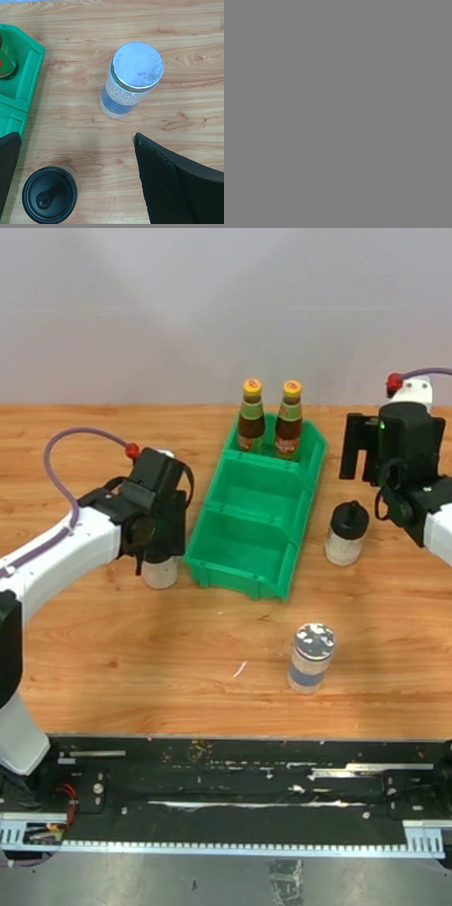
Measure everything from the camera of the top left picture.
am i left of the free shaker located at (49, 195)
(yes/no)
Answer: no
